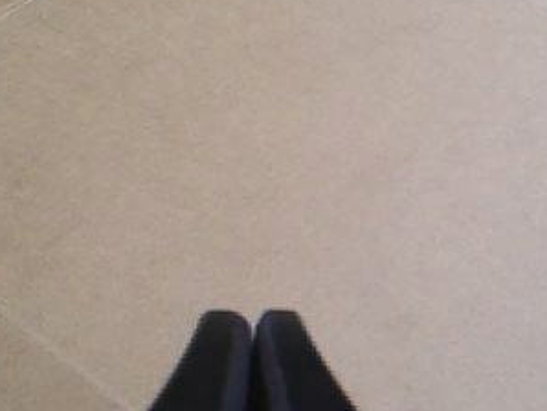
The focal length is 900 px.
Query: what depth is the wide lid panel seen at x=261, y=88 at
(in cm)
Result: 36.0
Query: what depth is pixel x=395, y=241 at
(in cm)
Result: 32.4
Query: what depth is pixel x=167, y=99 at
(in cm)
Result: 34.8
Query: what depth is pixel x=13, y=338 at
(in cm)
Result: 27.8
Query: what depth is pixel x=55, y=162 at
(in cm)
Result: 32.1
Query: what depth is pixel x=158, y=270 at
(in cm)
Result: 30.1
